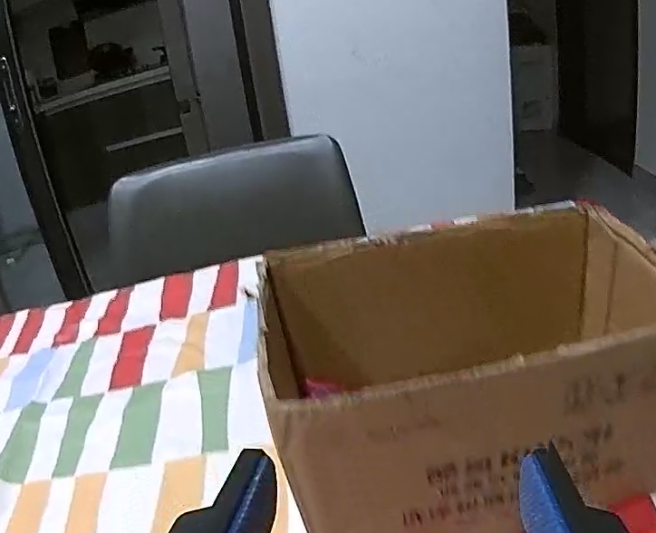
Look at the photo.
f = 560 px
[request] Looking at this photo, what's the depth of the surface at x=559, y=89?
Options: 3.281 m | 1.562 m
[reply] 3.281 m
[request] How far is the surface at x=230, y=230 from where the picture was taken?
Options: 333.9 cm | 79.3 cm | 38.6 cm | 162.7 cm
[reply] 79.3 cm
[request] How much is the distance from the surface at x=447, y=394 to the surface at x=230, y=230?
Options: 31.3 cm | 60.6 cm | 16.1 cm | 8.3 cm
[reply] 60.6 cm
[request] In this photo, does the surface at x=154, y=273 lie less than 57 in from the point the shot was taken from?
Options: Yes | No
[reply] Yes
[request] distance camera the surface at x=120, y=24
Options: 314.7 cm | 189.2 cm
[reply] 314.7 cm
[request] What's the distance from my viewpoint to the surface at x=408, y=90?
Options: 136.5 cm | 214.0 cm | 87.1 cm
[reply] 136.5 cm
